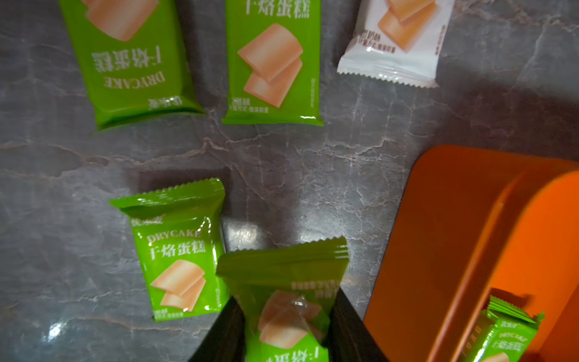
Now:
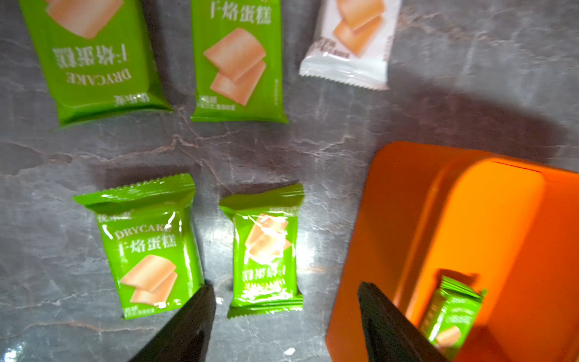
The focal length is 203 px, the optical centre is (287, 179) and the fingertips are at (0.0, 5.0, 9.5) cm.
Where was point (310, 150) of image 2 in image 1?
[344, 154]
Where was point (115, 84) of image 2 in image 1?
[149, 87]
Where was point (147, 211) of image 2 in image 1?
[177, 216]
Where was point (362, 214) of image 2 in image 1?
[400, 224]
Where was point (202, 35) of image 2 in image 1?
[237, 33]
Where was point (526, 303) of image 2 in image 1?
out of view
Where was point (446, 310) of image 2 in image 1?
[493, 334]
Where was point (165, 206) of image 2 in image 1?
[195, 212]
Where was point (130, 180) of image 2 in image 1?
[162, 184]
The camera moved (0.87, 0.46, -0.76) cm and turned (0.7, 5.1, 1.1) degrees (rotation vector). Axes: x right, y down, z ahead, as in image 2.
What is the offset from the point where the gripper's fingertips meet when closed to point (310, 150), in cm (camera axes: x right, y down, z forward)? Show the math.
In image 1: (344, 154)
Lens distortion: small
Without the rotation = (344, 154) rotated by (-0.7, -5.1, -1.1) degrees = (324, 156)
Parallax in x = 324 − 310 = 14 px
Pixels from centre = 324 − 287 = 37 px
Depth = (focal length × move right − pixels from centre × move ahead) ÷ parallax = (203 × 0.87 − 37 × (-0.76)) ÷ 14 = (176.61 − (-28.12)) ÷ 14 = 204.73 ÷ 14 = 14.6 cm
Right of the camera = (x − centre x) × depth ÷ focal length = (310 − 287) × 14.6 ÷ 203 = 1.7 cm
Down from the camera = (y − centre y) × depth ÷ focal length = (150 − 179) × 14.6 ÷ 203 = -2.1 cm
From the fingertips = (right, down, depth) − fingertips = (1.7, -2.1, 14.6) − (0.0, 5.0, 9.5) = (1.7, -7.1, 5.1) cm
Between the fingers? no
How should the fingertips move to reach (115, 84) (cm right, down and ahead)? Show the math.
In image 1: (149, 87)
Lens distortion: small
Without the rotation = (149, 87) rotated by (-0.7, -5.1, -1.1) degrees = (120, 87)
Parallax in x = 120 − 115 = 5 px, too small to triangulate
Estimated depth ≈ 9.5 cm
Right of the camera ≈ -8.1 cm
Down from the camera ≈ -4.2 cm
From the fingertips = (right, down, depth) − fingertips = (-8.1, -4.2, 9.5) − (0.0, 5.0, 9.5) = (-8.1, -9.2, 0.0) cm
Between the fingers? no
